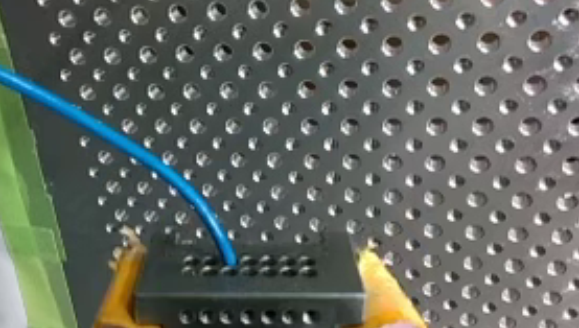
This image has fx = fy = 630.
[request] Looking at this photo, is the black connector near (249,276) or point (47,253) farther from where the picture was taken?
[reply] point (47,253)
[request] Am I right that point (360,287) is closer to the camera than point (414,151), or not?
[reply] yes
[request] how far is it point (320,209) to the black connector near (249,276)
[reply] 22.8 cm
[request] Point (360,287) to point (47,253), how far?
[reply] 33.8 cm
